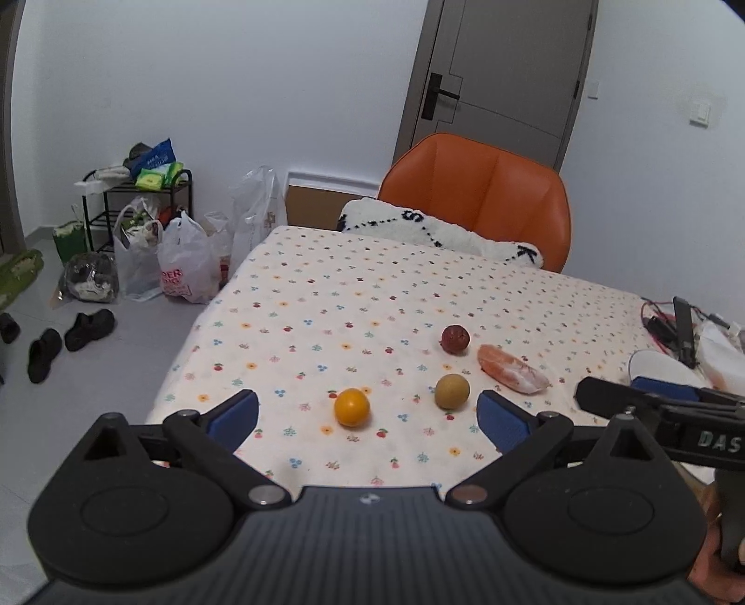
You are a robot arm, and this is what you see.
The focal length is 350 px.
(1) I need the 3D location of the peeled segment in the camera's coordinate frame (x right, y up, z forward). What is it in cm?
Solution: [11.7, -4.8, 28.3]
